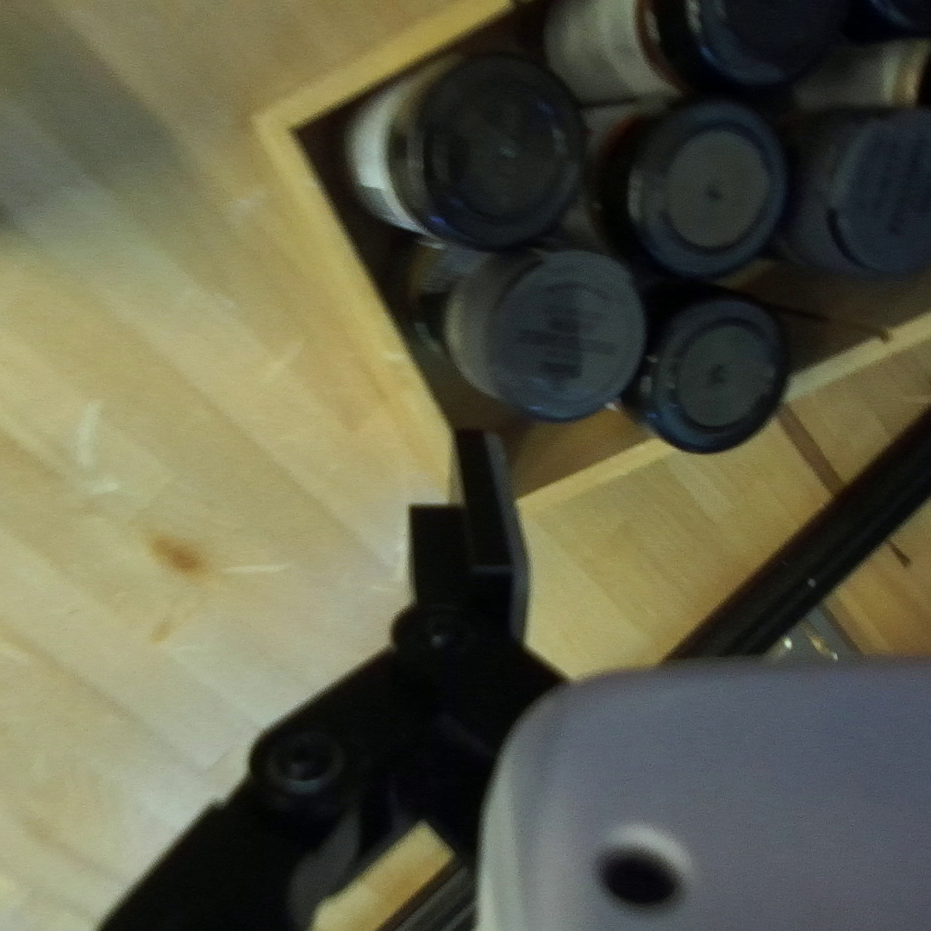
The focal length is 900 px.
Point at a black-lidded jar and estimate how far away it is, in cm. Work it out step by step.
Location: (464, 137)
Opposite edges: (465, 57), (465, 245)
Apparent span = 245 - 57 = 188 px
Actual span: about 4.2 cm
Depth = focal length * actual span / apparent span = 900 * 4.2 / 188 = 20.1 cm
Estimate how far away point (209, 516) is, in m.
0.341
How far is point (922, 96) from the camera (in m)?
0.248
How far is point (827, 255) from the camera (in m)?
0.238
